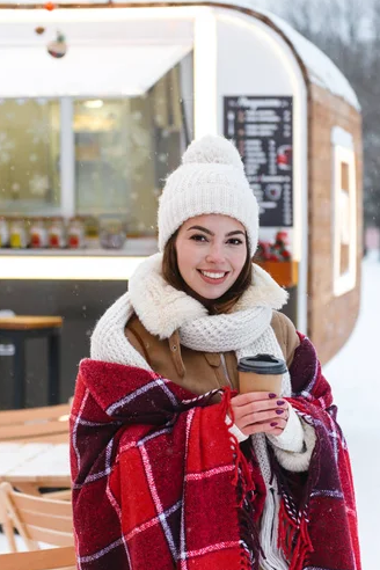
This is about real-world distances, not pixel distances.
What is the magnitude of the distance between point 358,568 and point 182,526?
349 mm

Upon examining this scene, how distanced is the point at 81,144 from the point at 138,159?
0.46 m

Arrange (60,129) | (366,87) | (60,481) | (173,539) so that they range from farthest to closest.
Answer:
(366,87)
(60,129)
(60,481)
(173,539)

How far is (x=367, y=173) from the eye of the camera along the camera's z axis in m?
33.1

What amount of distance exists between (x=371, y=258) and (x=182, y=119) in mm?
30832

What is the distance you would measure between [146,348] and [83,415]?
157 mm

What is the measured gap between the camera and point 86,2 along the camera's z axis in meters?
6.01

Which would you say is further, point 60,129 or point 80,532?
point 60,129

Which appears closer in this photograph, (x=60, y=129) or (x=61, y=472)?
(x=61, y=472)

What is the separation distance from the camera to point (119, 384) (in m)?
1.70

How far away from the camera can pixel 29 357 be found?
6342 millimetres

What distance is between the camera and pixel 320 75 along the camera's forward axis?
6.89 meters

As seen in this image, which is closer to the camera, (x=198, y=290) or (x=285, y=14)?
(x=198, y=290)

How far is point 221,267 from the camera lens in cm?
182

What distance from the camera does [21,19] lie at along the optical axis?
6.13m

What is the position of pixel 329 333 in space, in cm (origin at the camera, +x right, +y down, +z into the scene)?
(100, 34, 740)

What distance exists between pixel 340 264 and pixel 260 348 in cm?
682

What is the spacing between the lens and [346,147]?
330 inches

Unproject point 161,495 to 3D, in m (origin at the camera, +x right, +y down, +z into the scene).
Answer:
(-0.05, 0.34, 1.66)

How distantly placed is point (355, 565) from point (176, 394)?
430mm

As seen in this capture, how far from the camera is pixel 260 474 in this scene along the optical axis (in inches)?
69.0

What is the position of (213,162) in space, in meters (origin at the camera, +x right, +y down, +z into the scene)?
(0.04, -0.23, 1.92)

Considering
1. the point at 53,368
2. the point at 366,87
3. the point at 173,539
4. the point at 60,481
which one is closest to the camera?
the point at 173,539
